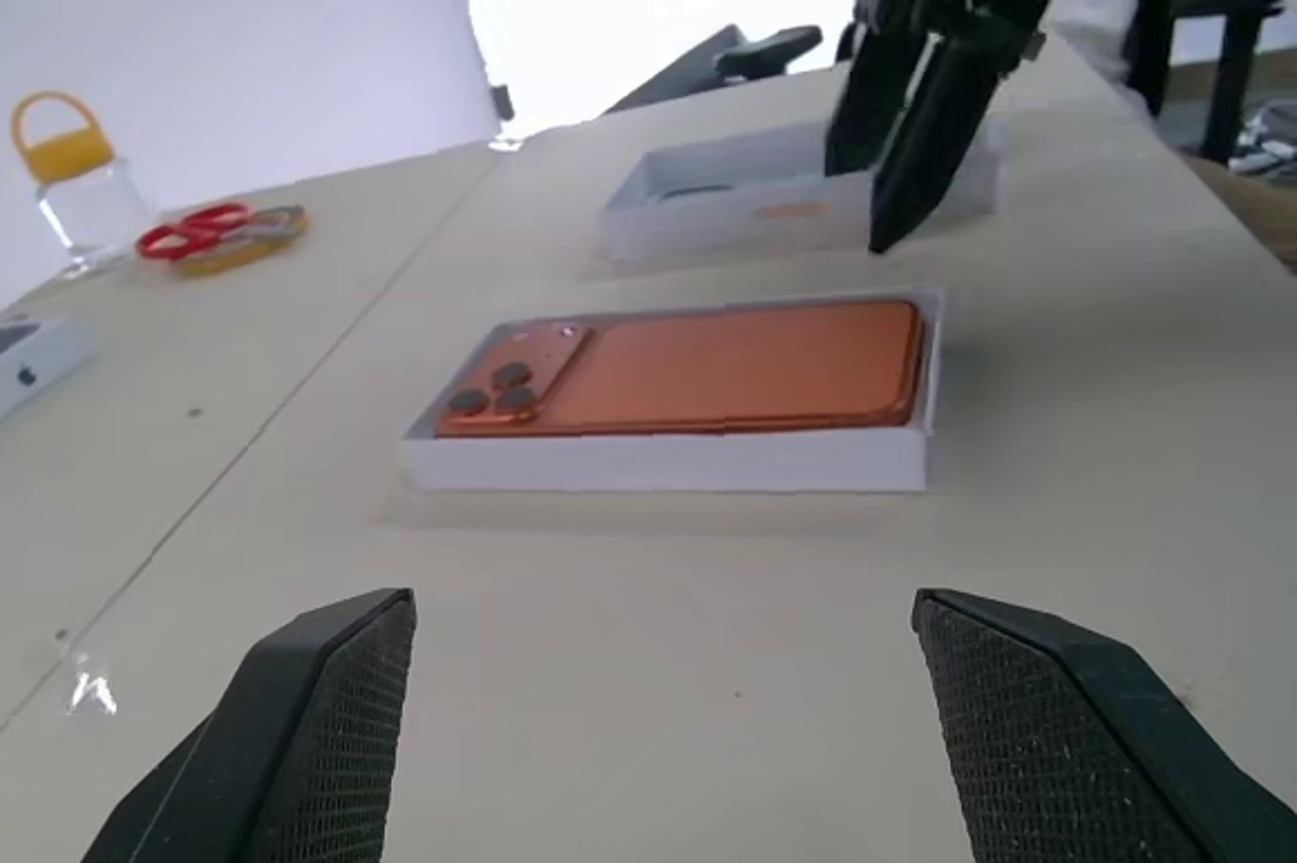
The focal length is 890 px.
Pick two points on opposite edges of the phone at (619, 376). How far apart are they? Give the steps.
Actual size: about 15.6 cm
Edge pixels: (459, 386), (917, 360)
Size in the image = sqrt((917 - 459)^2 + (386 - 360)^2) = 459 px
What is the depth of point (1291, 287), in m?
0.28
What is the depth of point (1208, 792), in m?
0.06
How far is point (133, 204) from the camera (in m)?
0.71
